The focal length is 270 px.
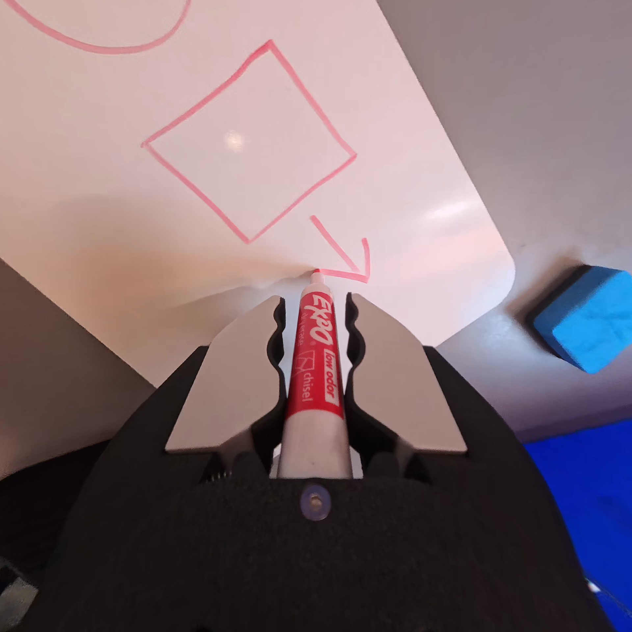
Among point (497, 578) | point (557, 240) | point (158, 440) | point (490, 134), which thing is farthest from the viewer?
point (557, 240)

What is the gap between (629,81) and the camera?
137 millimetres

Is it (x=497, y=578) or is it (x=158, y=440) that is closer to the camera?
(x=497, y=578)

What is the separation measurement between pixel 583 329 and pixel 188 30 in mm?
261

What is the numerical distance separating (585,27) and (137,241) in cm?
25.2

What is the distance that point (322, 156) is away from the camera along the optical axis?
140 millimetres

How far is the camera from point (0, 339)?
16.4 cm

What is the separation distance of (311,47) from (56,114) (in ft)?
0.418

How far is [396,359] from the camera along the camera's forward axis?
0.088m

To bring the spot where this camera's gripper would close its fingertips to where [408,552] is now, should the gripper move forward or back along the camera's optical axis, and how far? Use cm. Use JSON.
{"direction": "back", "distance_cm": 10.1}

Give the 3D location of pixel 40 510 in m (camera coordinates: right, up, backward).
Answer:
(-0.189, -0.134, -0.183)

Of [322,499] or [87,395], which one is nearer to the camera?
[322,499]

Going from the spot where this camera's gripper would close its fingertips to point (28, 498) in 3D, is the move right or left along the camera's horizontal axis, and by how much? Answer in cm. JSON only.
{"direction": "left", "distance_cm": 19.8}

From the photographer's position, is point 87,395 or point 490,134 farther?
point 87,395

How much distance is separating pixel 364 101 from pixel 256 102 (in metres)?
0.054

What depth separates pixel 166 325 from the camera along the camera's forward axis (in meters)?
0.166

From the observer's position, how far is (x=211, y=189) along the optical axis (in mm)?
143

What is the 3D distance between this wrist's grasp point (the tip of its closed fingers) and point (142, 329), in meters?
0.112

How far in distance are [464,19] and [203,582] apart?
8.59 inches

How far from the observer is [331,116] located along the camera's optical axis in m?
0.135

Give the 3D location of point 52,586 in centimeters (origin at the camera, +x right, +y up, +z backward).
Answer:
(-4.3, -4.4, -4.3)

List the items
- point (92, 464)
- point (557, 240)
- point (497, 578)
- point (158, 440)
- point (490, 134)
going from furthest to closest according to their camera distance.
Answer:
point (92, 464) > point (557, 240) > point (490, 134) > point (158, 440) > point (497, 578)

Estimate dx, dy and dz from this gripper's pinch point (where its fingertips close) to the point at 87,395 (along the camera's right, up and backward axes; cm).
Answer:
(-15.5, -6.2, -3.5)

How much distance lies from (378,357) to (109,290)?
161mm

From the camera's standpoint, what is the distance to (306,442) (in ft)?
0.213

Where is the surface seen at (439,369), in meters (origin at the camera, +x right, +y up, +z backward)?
(0.039, -0.017, -0.084)

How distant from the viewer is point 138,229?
0.147m
